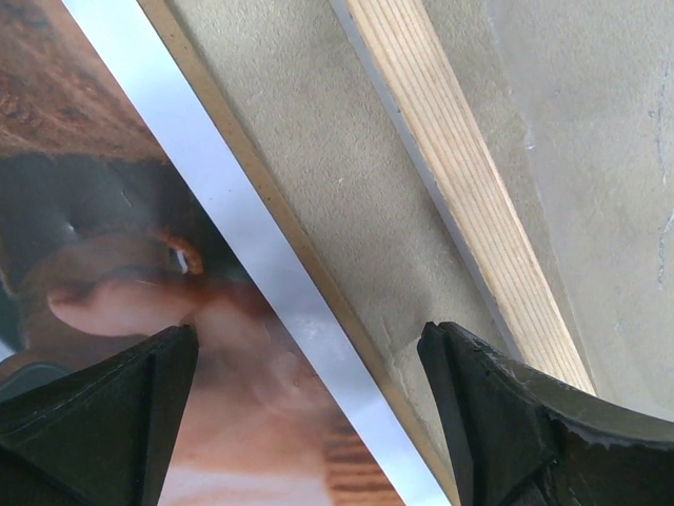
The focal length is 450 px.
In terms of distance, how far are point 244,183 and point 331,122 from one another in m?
0.031

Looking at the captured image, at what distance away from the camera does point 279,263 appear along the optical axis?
14.2cm

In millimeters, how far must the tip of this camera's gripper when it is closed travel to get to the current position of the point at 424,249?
46

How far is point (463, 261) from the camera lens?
0.494 ft

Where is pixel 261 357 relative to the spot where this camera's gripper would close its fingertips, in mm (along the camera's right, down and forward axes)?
(-18, 9, 7)

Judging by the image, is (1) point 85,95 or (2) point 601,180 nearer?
(1) point 85,95

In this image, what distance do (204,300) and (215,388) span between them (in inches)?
1.36

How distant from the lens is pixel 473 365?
0.367ft

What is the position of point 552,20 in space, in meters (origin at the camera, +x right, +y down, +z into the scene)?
(0.060, -0.065, 0.126)

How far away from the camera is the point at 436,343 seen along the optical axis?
14.3 centimetres

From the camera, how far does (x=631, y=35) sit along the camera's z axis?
129mm

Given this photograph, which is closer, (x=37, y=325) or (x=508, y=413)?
(x=508, y=413)

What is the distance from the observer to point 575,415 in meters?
0.073

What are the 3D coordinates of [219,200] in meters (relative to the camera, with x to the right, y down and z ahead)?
(-0.035, -0.015, 0.134)

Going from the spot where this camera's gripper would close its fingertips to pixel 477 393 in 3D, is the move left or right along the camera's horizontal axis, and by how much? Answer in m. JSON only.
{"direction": "right", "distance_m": 0.042}

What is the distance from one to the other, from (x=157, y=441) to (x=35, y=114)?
94 mm

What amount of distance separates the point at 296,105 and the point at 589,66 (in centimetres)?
8.6

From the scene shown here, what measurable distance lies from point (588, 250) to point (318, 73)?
0.347 ft

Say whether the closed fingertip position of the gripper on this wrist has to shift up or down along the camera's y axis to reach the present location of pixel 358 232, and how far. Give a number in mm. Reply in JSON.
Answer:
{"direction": "up", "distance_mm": 33}

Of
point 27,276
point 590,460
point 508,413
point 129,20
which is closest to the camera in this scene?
point 590,460

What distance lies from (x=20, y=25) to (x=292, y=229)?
0.286ft

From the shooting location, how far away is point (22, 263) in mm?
137

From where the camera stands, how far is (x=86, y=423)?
84 millimetres

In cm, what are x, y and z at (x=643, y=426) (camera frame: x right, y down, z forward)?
(4.6, 2.6, 6.6)

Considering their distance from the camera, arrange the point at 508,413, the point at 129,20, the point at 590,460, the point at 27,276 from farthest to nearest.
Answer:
the point at 27,276
the point at 129,20
the point at 508,413
the point at 590,460

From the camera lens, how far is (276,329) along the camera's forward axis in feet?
0.495

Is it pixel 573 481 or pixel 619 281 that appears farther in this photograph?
pixel 619 281
